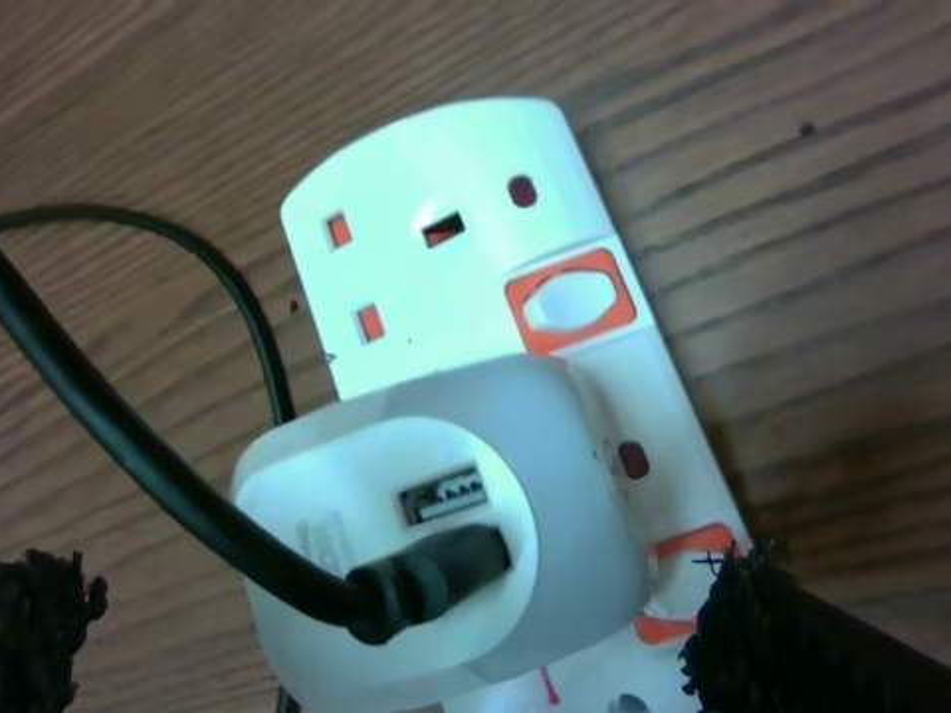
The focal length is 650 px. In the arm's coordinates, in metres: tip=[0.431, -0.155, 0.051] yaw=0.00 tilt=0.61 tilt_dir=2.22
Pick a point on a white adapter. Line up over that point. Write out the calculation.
White adapter: pixel (543, 476)
Where the gripper would land: (499, 514)
Gap right in the image ~ 0.021 m
Gap up in the image ~ 0.017 m
Image right, in the arm's axes = (cos(yaw), sin(yaw)) = (cos(0.00), sin(0.00)) = (1.000, 0.000)
Image up, in the arm's axes = (-sin(yaw), cos(yaw)) = (0.000, 1.000)
Move = gap right * image right + gap up * image up = 0.021 * (1.000, 0.000) + 0.017 * (0.000, 1.000) = (0.021, 0.017) m
New position = tip + move = (0.431, -0.155) + (0.021, 0.017) = (0.452, -0.138) m
Length of the move = sqrt(0.021**2 + 0.017**2) = 0.027 m
Lined up before moving (within 0.02 m)? 0.027 >= 0.02, so no
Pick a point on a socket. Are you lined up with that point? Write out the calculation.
Socket: pixel (446, 218)
Where the gripper would land: (499, 514)
Gap right in the image ~ -0.004 m
Gap up in the image ~ 0.063 m
Image right, in the arm's axes = (cos(yaw), sin(yaw)) = (cos(0.00), sin(0.00)) = (1.000, 0.000)
Image up, in the arm's axes = (-sin(yaw), cos(yaw)) = (0.000, 1.000)
Move = gap right * image right + gap up * image up = -0.004 * (1.000, 0.000) + 0.063 * (0.000, 1.000) = (-0.004, 0.063) m
New position = tip + move = (0.431, -0.155) + (-0.004, 0.063) = (0.427, -0.092) m
Length of the move = sqrt((-0.004)**2 + 0.063**2) = 0.063 m
Lined up (within 0.02 m)? 0.063 >= 0.02, so no
